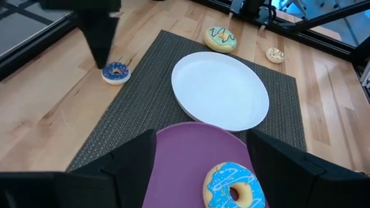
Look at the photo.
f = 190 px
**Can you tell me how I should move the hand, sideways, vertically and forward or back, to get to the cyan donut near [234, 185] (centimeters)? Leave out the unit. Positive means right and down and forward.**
5.2, 12.4, 9.6

